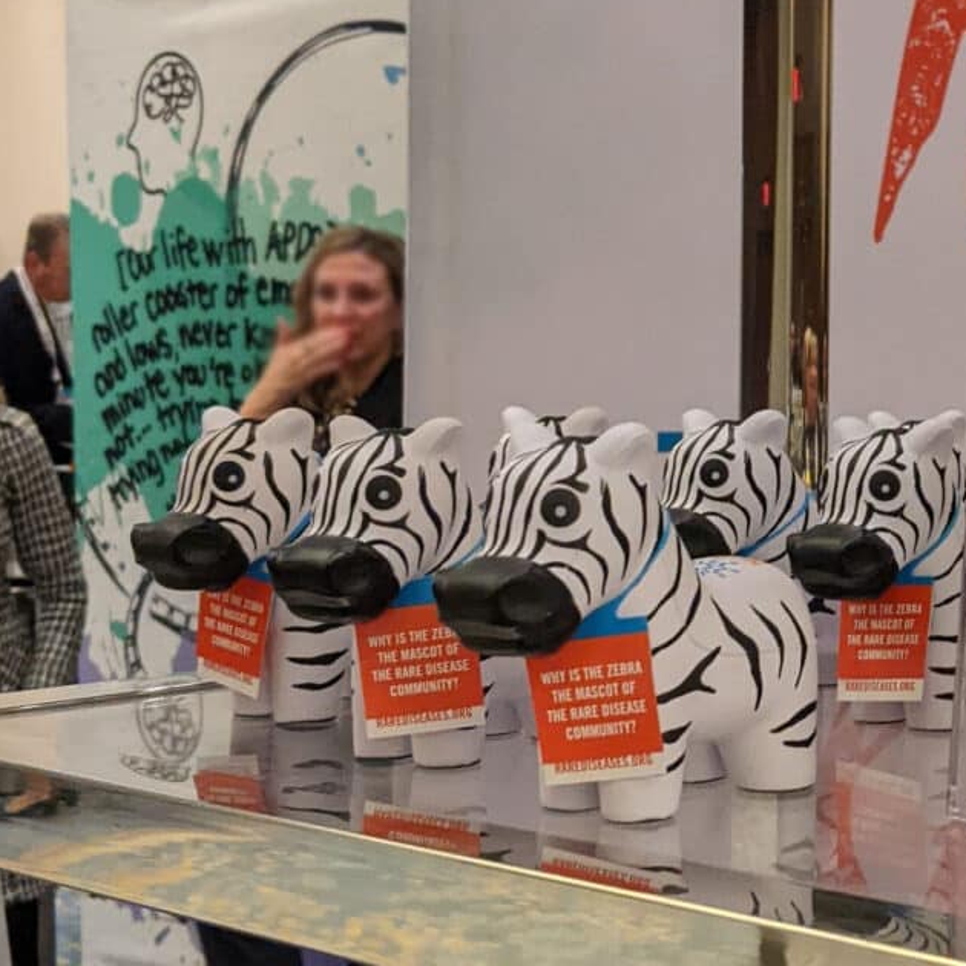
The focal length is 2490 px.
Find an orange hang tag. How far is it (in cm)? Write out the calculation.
Position in the image: (597, 707)
Opposite edges: (592, 781), (603, 612)
Size in the image = √((603 - 592)² + (781 - 612)²) = 169 px
Real size ≈ 3.9 cm
Distance from the camera = focal length · real size / size in the image = 2490 · 3.9 / 169 = 57.5 cm
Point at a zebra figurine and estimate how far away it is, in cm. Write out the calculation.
Position in the image: (686, 604)
Opposite edges: (497, 476), (810, 782)
Size in the image = √((810 - 497)² + (782 - 476)²) = 438 px
Real size ≈ 10.2 cm
Distance from the camera = focal length · real size / size in the image = 2490 · 10.2 / 438 = 58.0 cm
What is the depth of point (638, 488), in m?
0.58
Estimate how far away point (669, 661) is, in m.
0.58
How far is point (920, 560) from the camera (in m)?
0.70
